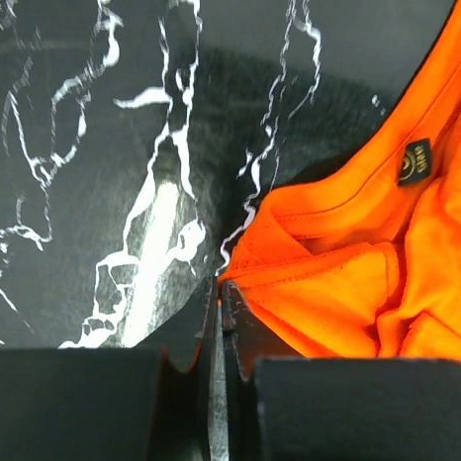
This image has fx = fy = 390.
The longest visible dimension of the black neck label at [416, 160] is 0.7 inches.
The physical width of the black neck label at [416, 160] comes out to 0.4 inches.
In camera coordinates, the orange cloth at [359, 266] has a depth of 6.3 inches.
